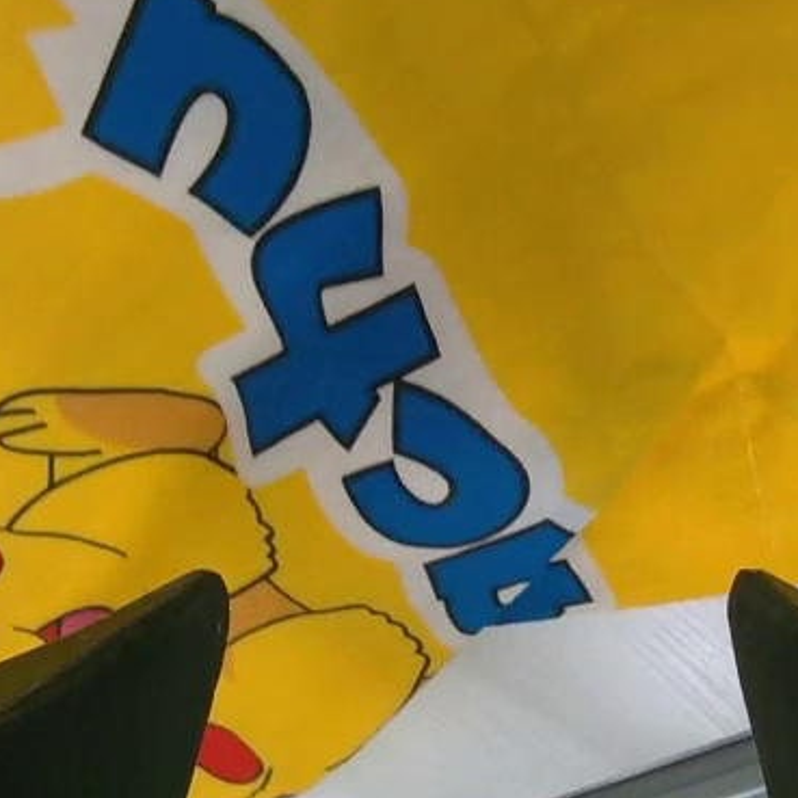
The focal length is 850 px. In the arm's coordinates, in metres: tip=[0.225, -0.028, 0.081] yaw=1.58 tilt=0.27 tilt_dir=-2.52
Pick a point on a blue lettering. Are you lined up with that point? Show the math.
Blue lettering: at (182, 52)
Where the gripper would land: (526, 371)
Offset right in the picture ~ -0.070 m
Offset up in the picture ~ 0.069 m
Picture right, in the arm's axes = (cos(yaw), sin(yaw)) = (cos(1.58), sin(1.58)) = (-0.009, 1.000)
Picture up, in the arm's axes = (-sin(yaw), cos(yaw)) = (-1.000, -0.009)
Move = offset right * picture right + offset up * picture up = -0.070 * (-0.009, 1.000) + 0.069 * (-1.000, -0.009) = (-0.068, -0.071) m
Target = tip + move = (0.225, -0.028) + (-0.068, -0.071) = (0.157, -0.099) m
Distance to move = sqrt((-0.068)**2 + (-0.071)**2) = 0.098 m
Lined up (within 0.02 m)? 0.098 >= 0.02, so no
